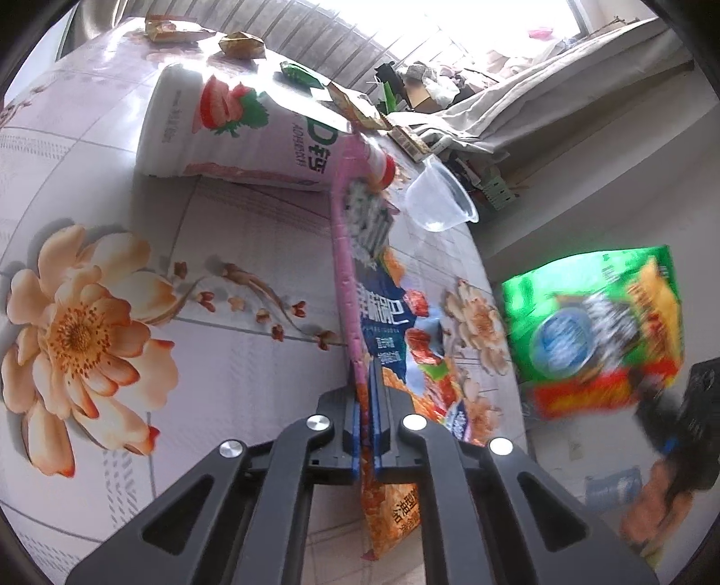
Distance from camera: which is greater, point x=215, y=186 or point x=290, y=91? That would be point x=290, y=91.
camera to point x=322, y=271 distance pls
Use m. 0.172 m.
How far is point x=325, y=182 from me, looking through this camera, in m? About 0.173 m from the camera.
